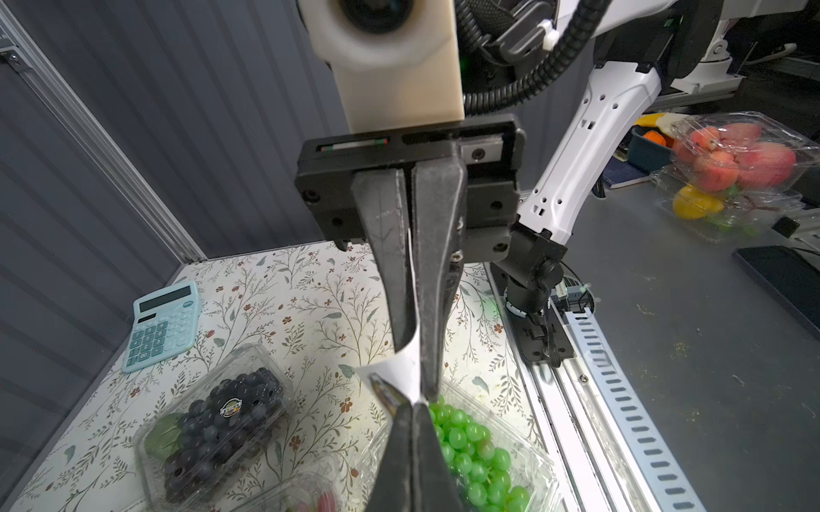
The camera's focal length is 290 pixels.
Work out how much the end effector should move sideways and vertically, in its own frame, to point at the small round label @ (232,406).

left 222 mm / down 232 mm

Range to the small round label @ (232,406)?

about 358 mm

